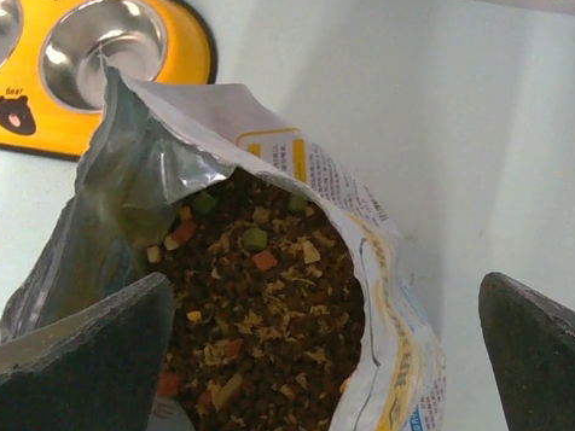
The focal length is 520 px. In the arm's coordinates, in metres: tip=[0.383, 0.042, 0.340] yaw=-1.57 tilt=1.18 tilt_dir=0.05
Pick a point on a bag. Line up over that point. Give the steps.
Bag: pixel (180, 132)
Spot straight below the gripper: (364, 335)
Offset right in the image ~ -0.063 m
Offset up in the image ~ 0.071 m
Image right, in the arm's axes = (cos(yaw), sin(yaw)) = (cos(-1.57), sin(-1.57)) = (0.001, -1.000)
Image up, in the arm's axes = (-sin(yaw), cos(yaw)) = (1.000, 0.001)
Move = offset right * image right + offset up * image up = -0.063 * (0.001, -1.000) + 0.071 * (1.000, 0.001) = (0.071, 0.063) m
Goal = tip + move = (0.383, 0.042) + (0.071, 0.063) = (0.454, 0.105) m
Distance to move = sqrt(0.071**2 + 0.063**2) = 0.095 m
Lined up to begin with (within 0.02 m)? 0.095 >= 0.02, so no
